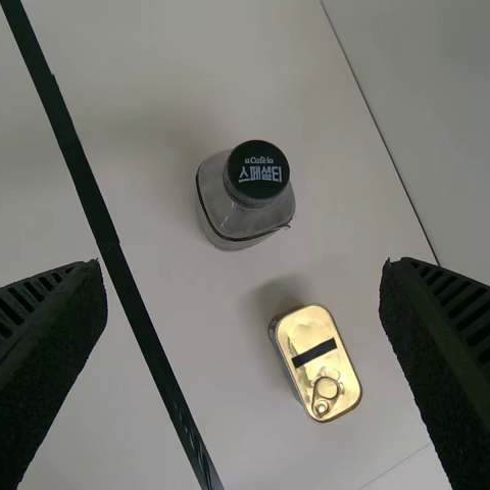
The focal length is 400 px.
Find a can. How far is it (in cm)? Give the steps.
Position in the image: (304, 336)
Opposite edges: (294, 310), (340, 416)
Span in pixels = √((340 - 294)² + (416 - 310)²) = 116 px
Real span ≈ 10.1 cm
Distance from the camera = focal length × real span / span in pixels = 400 × 10.1 / 116 = 34.8 cm
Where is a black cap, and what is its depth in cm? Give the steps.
Position in the image: (256, 173)
Opposite edges: (232, 196), (279, 149)
Span in pixels = √((279 - 232)² + (196 - 149)²) = 66 px
Real span ≈ 4.1 cm
Distance from the camera = focal length × real span / span in pixels = 400 × 4.1 / 66 = 24.8 cm
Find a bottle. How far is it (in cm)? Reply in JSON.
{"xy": [245, 196], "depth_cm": 24.1}
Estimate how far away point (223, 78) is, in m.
0.423
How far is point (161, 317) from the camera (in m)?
0.376
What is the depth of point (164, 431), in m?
0.362
